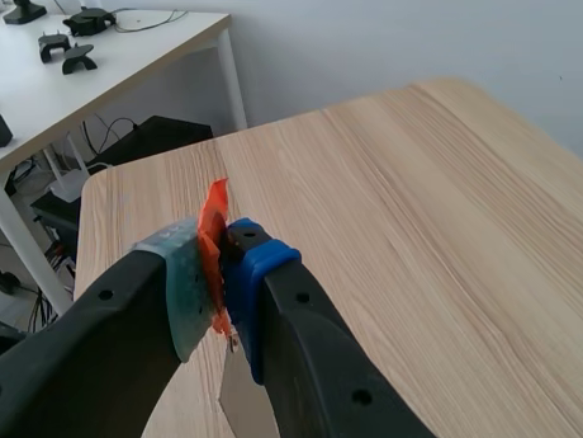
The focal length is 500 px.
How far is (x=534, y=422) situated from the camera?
367mm

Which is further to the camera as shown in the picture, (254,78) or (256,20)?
(254,78)

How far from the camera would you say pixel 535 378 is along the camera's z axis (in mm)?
392

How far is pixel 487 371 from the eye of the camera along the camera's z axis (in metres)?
0.402

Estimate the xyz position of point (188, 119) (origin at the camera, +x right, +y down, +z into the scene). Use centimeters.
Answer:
(-29.1, -27.8, 138.7)

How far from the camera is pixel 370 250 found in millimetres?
522

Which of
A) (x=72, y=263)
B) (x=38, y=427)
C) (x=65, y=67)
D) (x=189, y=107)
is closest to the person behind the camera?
(x=38, y=427)

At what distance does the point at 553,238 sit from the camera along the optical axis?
49.9cm

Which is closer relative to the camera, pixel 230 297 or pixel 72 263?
pixel 230 297

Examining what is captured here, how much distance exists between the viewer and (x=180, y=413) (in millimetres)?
410

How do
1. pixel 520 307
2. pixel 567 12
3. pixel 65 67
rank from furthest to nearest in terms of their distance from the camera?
pixel 65 67, pixel 567 12, pixel 520 307

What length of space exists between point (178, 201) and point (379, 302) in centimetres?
29.8

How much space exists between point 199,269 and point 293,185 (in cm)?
50.8

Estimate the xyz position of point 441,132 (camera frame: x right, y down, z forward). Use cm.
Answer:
(19.7, -11.3, 66.3)

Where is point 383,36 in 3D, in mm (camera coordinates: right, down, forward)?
(179, -358, 986)

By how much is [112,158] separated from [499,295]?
1.041 meters

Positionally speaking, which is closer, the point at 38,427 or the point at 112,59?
the point at 38,427

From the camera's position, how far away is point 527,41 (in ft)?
2.800

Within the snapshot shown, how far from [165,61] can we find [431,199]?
69.0 cm

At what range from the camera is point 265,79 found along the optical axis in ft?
3.982

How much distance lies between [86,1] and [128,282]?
1416 millimetres

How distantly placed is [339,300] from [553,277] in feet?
0.645

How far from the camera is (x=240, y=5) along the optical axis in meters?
1.117
